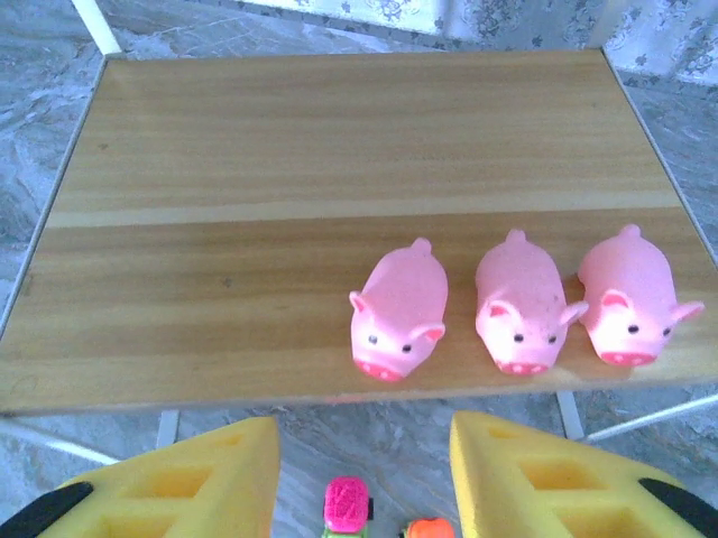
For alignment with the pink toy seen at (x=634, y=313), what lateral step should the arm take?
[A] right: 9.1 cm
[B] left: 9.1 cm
[A]
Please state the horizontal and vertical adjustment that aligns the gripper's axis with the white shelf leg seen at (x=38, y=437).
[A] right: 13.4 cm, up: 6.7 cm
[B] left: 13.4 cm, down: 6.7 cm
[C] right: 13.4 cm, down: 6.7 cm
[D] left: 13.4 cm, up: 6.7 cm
[B]
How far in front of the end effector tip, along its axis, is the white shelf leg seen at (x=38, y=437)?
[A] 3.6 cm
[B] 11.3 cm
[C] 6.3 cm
[C]
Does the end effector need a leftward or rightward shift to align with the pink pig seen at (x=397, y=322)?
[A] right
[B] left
[A]
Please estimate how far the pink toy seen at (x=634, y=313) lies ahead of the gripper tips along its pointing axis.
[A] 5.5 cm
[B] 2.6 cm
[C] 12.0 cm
[A]
